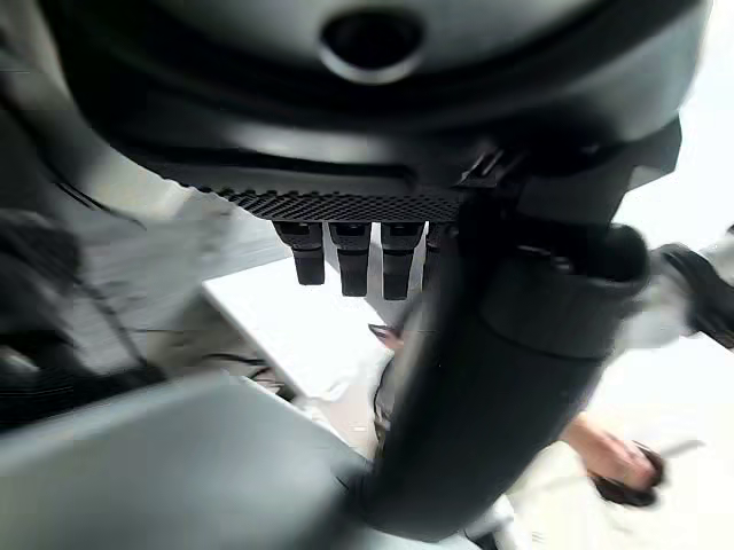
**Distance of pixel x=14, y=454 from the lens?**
9.7 centimetres.

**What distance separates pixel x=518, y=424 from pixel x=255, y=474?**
8.8 centimetres.

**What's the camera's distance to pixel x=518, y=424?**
6.5 centimetres.

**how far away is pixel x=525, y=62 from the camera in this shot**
4.2 centimetres.

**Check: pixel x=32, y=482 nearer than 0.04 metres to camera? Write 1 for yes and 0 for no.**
0

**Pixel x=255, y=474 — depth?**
11.2 centimetres.

